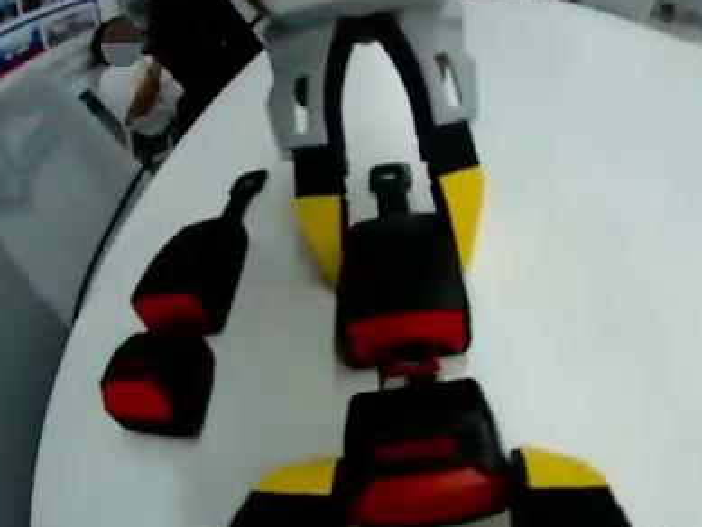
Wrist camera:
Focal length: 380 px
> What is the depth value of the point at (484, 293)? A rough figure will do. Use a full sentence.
The camera is separated from the point at (484, 293) by 17 cm.
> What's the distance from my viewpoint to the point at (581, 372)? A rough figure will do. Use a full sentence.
Relative to the camera, the point at (581, 372) sits at a depth of 13 cm.
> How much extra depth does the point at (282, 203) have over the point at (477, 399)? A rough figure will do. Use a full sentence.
The depth gap between the point at (477, 399) and the farther point at (282, 203) is 15 cm.
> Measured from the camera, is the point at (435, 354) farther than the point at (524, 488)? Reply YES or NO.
YES
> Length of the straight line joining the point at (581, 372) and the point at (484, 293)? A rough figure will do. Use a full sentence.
A string stretched from the point at (581, 372) to the point at (484, 293) would measure 6 cm.
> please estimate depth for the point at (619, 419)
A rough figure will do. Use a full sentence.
From where the picture was taken, the point at (619, 419) is about 11 cm away.
